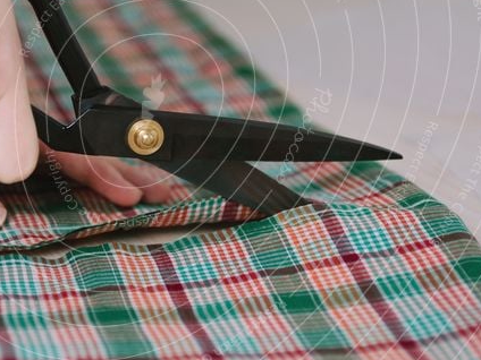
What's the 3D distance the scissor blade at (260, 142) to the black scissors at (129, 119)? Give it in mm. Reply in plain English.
The 3D distance between the scissor blade at (260, 142) and the black scissors at (129, 119) comes to 53 mm.
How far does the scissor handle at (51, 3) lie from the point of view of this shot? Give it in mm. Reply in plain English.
The depth of the scissor handle at (51, 3) is 622 mm.
